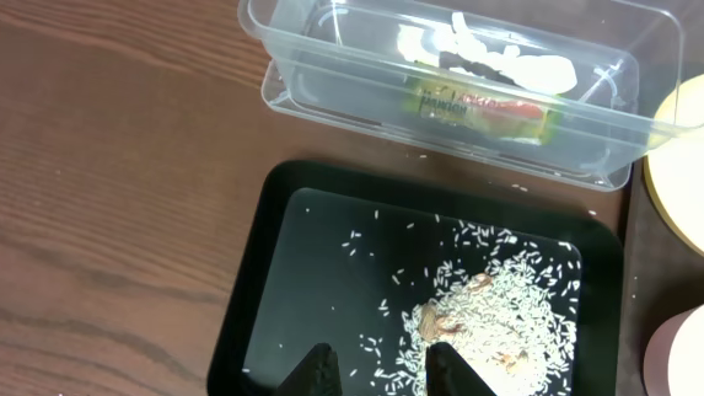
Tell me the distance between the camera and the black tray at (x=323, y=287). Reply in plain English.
Approximately 0.318 meters.

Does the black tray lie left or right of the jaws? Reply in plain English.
Left!

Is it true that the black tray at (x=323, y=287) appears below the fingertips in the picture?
No.

